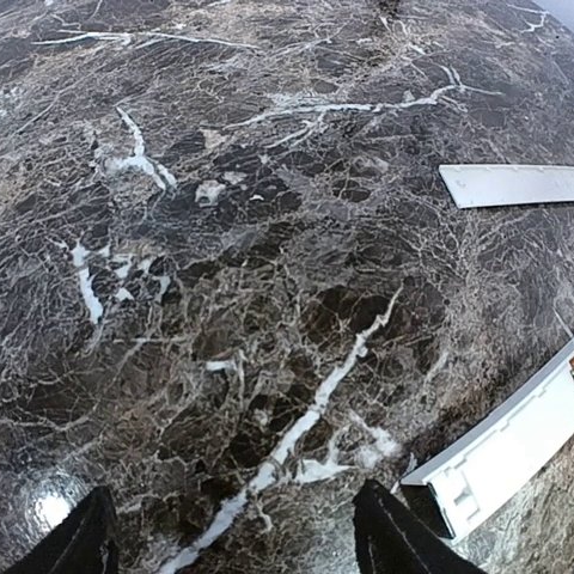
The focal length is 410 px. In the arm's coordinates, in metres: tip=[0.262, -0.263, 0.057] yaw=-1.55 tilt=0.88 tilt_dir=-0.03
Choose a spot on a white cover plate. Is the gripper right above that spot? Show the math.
White cover plate: at (475, 185)
Going straight down, the gripper lands at: (229, 497)
Gap right in the picture ≈ 0.140 m
Gap up in the picture ≈ 0.145 m
Picture right, in the arm's axes = (cos(yaw), sin(yaw)) = (cos(-1.55), sin(-1.55)) = (0.021, -1.000)
Picture up, in the arm's axes = (-sin(yaw), cos(yaw)) = (1.000, 0.021)
Move = gap right × picture right + gap up × picture up = 0.140 × (0.021, -1.000) + 0.145 × (1.000, 0.021) = (0.148, -0.137) m
Goal = tip + move = (0.262, -0.263) + (0.148, -0.137) = (0.410, -0.400) m
Distance to move = √(0.148² + (-0.137)²) = 0.202 m
Lined up (within 0.02 m)? 0.202 ≥ 0.02, so no
